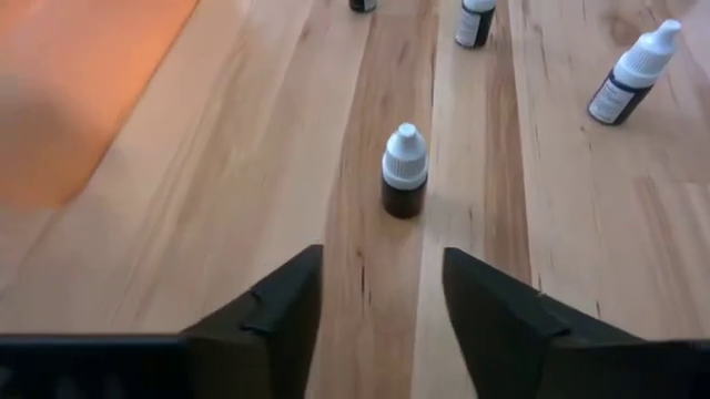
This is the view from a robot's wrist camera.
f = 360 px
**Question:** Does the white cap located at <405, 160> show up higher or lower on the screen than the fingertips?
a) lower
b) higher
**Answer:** b) higher

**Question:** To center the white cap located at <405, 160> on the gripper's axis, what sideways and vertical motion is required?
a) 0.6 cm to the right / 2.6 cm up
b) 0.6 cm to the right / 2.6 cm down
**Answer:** a) 0.6 cm to the right / 2.6 cm up

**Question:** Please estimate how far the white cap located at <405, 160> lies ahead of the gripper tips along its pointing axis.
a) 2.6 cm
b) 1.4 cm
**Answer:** a) 2.6 cm

